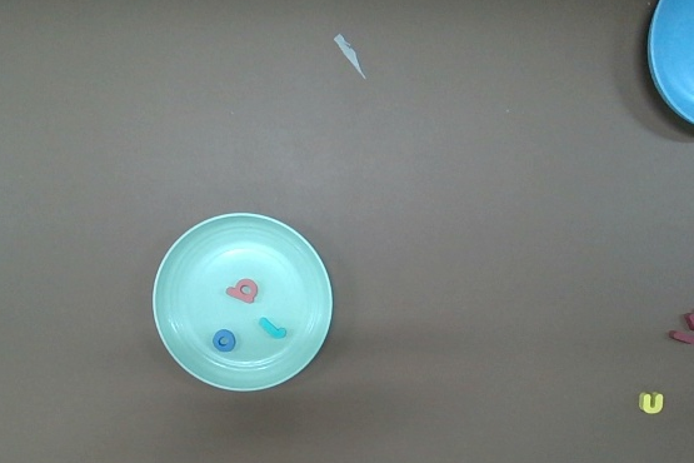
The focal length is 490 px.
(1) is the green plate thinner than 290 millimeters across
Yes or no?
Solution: yes
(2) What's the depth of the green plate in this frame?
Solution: Estimated at 549 millimeters.
